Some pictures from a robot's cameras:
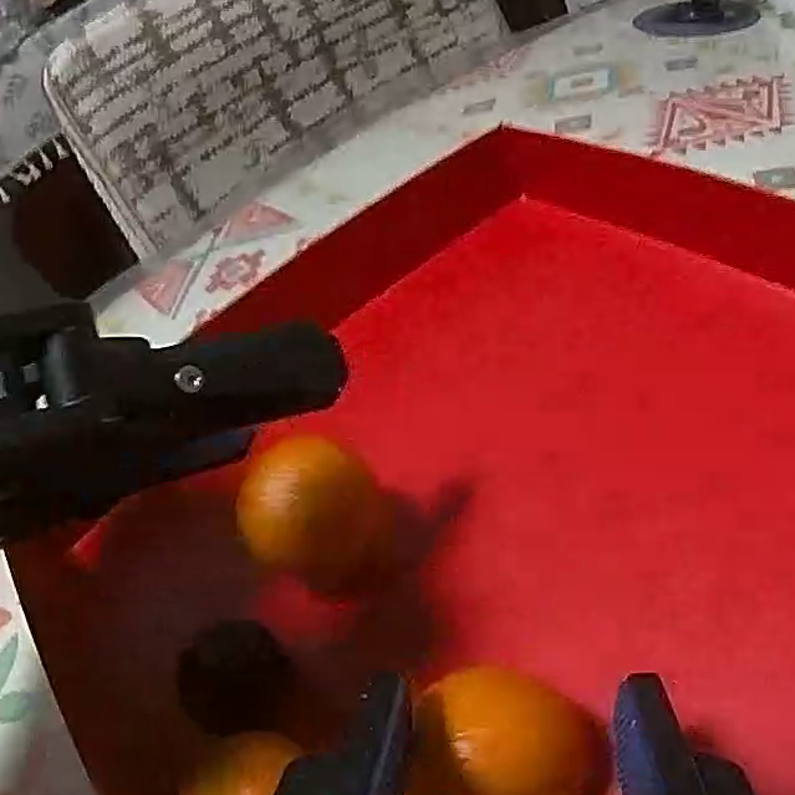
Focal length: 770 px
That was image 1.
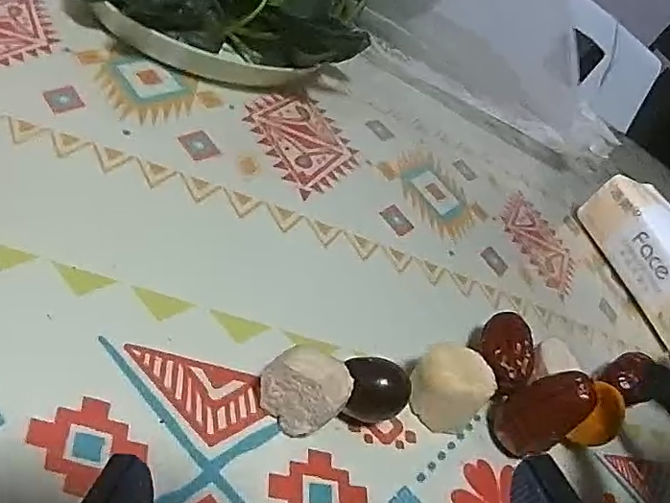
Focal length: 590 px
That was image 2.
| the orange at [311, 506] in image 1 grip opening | 4.1 cm |
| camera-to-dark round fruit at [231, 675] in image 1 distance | 16.1 cm |
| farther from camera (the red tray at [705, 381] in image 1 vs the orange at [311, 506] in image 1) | the red tray |
